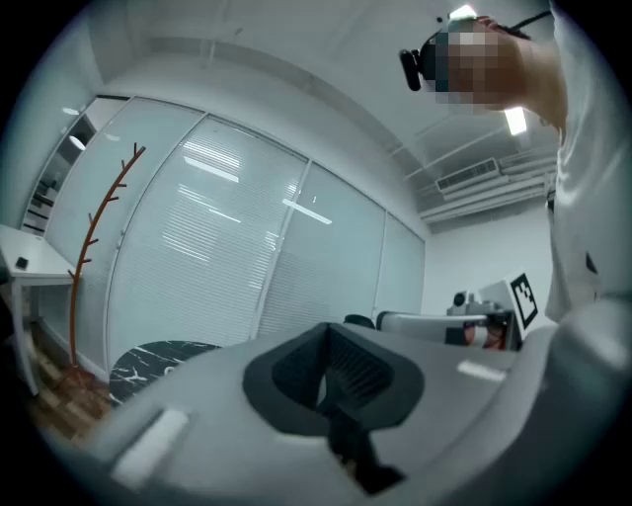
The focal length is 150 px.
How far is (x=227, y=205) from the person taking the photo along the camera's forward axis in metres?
0.953

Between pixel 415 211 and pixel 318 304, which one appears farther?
pixel 415 211

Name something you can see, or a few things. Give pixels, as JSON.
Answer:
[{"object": "red coat stand", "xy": [89, 238]}]

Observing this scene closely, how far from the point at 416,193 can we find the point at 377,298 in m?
2.133

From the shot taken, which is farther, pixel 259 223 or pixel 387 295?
pixel 387 295

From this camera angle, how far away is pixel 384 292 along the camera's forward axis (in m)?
1.596

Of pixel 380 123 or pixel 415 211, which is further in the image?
pixel 415 211

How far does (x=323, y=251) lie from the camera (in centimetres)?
127.7

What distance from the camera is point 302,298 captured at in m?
1.135

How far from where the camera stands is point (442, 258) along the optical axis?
2092 mm

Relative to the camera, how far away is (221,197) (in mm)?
937

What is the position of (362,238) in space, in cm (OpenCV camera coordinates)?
(46.4, -13.5, 152.2)

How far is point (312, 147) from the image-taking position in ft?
4.439

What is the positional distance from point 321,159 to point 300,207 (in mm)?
620

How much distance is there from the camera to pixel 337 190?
1441 millimetres

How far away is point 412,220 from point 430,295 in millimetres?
1247

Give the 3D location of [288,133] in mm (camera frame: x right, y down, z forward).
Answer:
(-297, -1170, 1239)

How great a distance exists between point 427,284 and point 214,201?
116.95 inches
